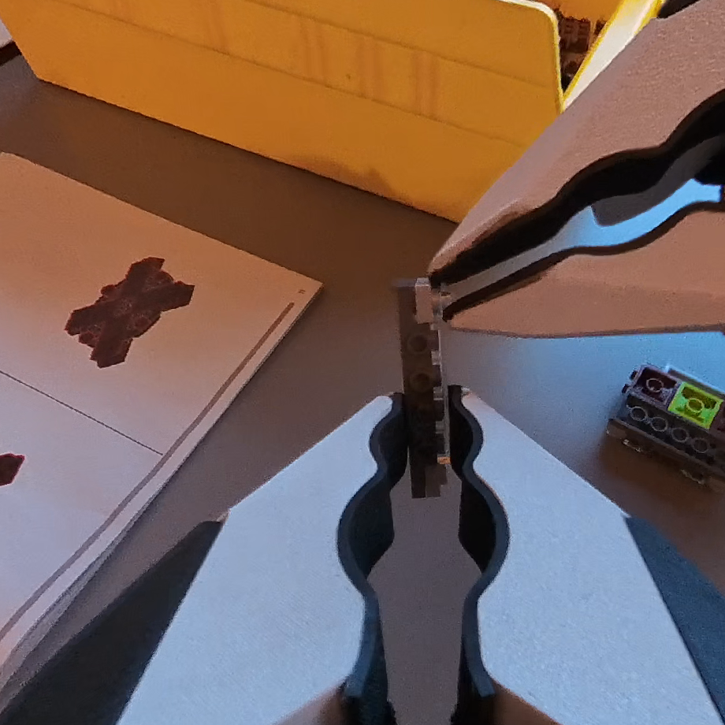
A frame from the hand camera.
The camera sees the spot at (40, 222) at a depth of 31.2 cm.
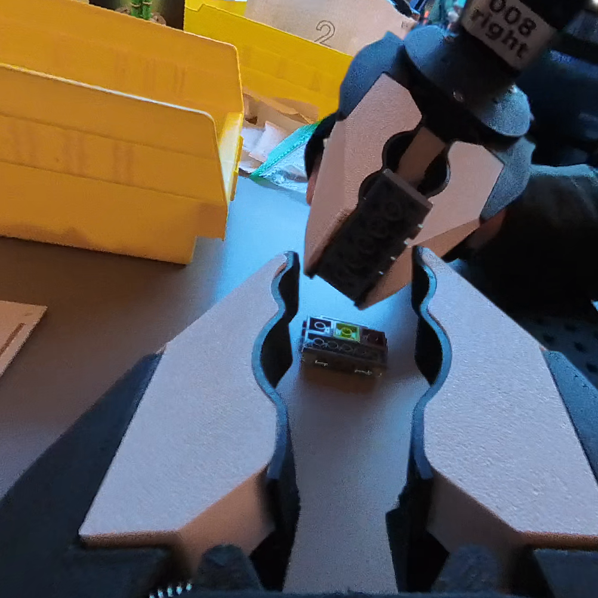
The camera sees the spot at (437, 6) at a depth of 285.4 cm.
